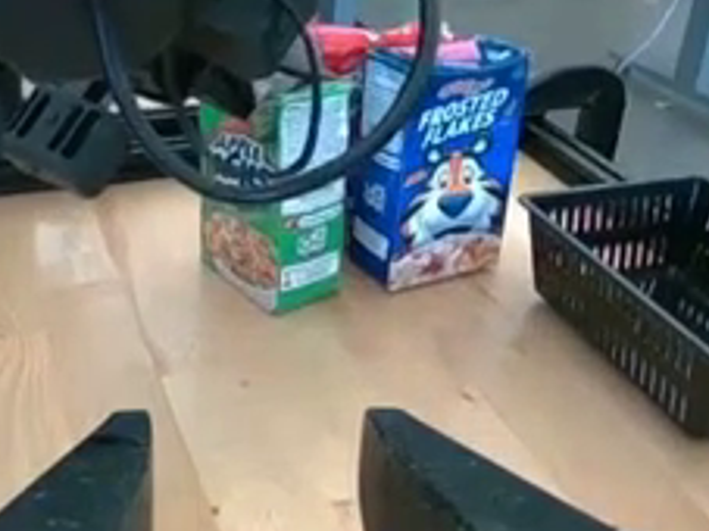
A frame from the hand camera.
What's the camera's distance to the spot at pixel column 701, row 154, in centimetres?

298.8 centimetres

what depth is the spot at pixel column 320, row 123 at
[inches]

19.0 inches

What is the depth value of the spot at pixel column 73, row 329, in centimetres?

49.2 centimetres

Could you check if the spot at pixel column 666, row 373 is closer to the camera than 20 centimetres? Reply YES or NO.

NO

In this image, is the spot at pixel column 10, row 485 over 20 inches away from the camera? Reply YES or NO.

NO

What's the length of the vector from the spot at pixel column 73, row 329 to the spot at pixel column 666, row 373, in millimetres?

273 millimetres

